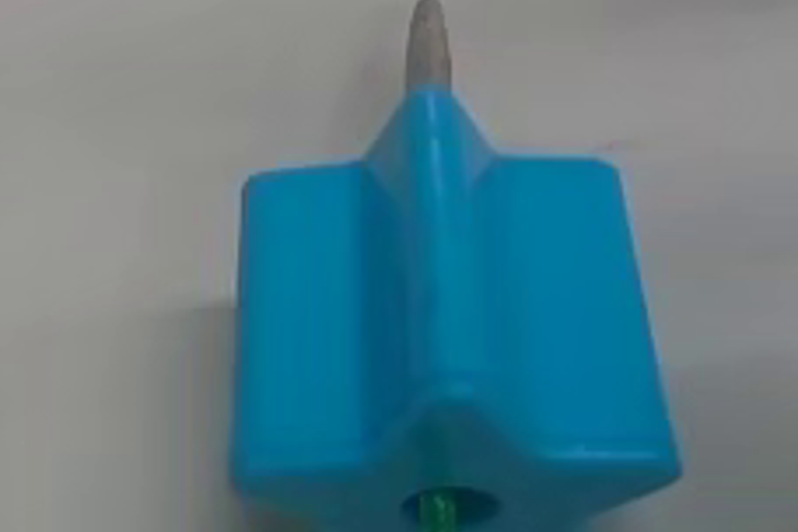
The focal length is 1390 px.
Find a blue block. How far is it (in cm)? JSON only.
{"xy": [446, 330], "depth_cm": 9.8}
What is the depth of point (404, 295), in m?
0.104
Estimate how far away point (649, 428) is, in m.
0.097
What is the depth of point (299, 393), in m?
0.103
